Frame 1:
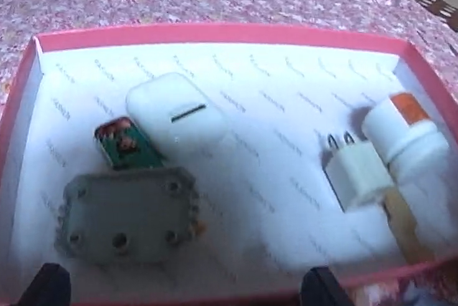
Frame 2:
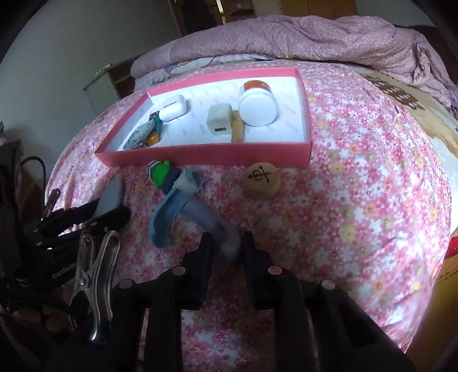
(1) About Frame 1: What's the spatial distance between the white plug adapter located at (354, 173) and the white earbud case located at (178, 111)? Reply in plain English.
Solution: Taking depth into account, the white plug adapter located at (354, 173) and the white earbud case located at (178, 111) are 0.097 metres apart.
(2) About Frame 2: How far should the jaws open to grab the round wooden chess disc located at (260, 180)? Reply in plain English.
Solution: Width-wise, the round wooden chess disc located at (260, 180) comes in at 0.031 metres.
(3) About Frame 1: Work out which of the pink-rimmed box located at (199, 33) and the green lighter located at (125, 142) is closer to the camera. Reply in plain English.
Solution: Of the pink-rimmed box located at (199, 33) and the green lighter located at (125, 142), the lower depth value goes to the green lighter.
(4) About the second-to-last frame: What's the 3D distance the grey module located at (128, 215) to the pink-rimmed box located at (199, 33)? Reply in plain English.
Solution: The estimated distance from the pink-rimmed box located at (199, 33) to the grey module located at (128, 215) is 0.138 metres.
